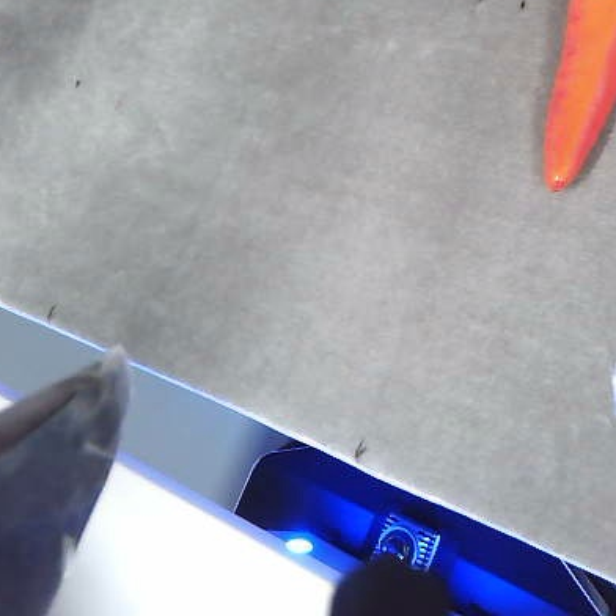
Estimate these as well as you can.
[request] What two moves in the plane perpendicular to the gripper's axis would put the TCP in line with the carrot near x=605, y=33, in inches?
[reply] Right: 4.2 in and up: 1.6 in
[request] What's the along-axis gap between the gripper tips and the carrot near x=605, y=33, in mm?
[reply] 231 mm
